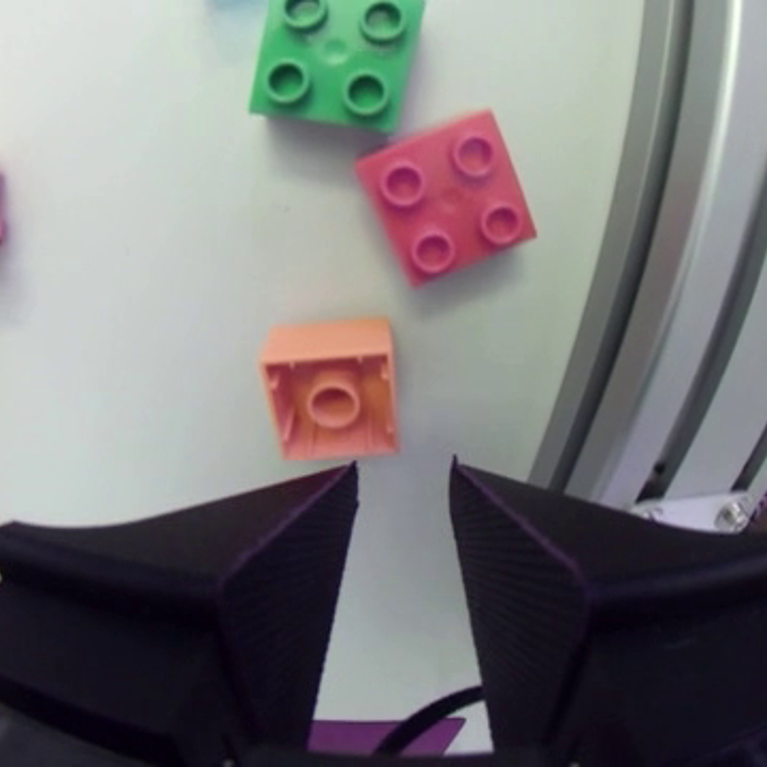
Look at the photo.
Of the orange brick and the pink square at (448, 192), the one nearer the lens is the pink square.
The true width of the pink square at (448, 192) is 3 cm.
